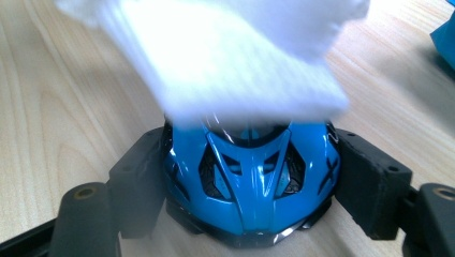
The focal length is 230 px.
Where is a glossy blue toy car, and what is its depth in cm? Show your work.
Position in the image: (251, 174)
Edge pixels: (164, 179), (332, 187)
Size in the image = sqrt((332 - 164)^2 + (187 - 179)^2) = 168 px
Actual size: about 5.4 cm
Distance = focal length * actual size / size in the image = 230 * 5.4 / 168 = 7.4 cm
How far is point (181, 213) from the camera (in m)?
0.074
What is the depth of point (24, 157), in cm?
11.0
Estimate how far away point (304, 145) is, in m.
0.076
